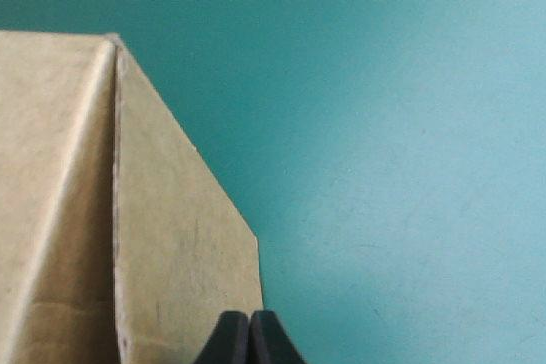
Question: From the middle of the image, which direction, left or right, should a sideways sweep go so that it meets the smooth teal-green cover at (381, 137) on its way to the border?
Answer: Right.

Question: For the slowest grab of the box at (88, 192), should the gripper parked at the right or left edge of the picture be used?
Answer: Right.

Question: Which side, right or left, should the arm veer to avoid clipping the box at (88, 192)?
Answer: Right.

